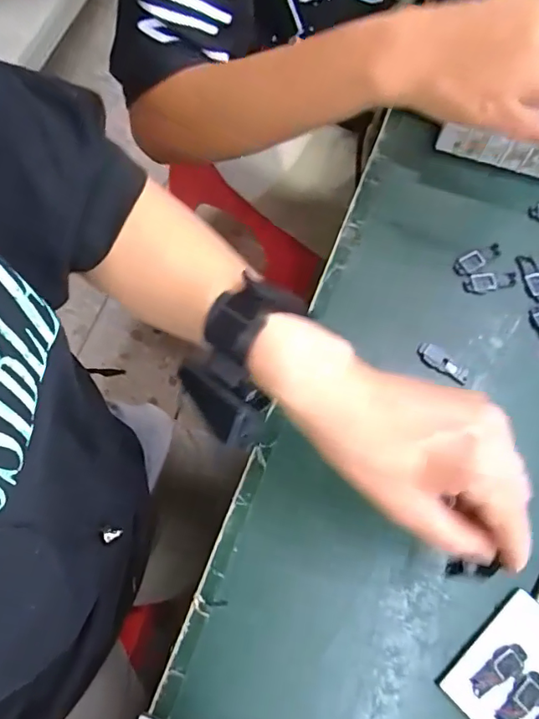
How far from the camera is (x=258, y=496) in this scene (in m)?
0.343

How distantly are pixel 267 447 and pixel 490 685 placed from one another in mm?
199

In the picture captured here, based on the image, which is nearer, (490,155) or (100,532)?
(100,532)

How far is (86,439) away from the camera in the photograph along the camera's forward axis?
361mm

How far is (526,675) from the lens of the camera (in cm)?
29.9

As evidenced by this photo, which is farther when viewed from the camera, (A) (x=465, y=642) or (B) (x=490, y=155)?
(B) (x=490, y=155)

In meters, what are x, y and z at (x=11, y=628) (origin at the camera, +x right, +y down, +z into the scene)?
(-0.130, 0.135, 0.238)

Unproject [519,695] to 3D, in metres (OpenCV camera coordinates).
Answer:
(0.149, 0.201, 0.294)

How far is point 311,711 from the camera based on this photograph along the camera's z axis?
0.287m

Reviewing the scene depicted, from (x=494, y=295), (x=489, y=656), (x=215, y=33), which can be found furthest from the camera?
(x=215, y=33)

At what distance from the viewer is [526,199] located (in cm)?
43.8

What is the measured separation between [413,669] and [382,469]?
156 millimetres

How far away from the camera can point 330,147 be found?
25.55 inches

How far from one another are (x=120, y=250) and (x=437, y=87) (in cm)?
22.7

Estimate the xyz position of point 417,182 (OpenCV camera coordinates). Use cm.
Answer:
(12.0, -14.2, 43.9)

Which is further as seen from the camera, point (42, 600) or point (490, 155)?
point (490, 155)

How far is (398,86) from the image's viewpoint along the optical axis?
0.360 meters

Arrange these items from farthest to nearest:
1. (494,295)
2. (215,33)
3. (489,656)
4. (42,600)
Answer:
(215,33)
(494,295)
(489,656)
(42,600)

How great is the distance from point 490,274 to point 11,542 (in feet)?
1.232

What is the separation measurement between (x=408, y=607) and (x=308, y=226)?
1.676ft

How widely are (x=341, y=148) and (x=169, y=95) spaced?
0.880 feet

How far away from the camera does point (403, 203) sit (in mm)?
436

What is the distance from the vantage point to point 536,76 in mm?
339
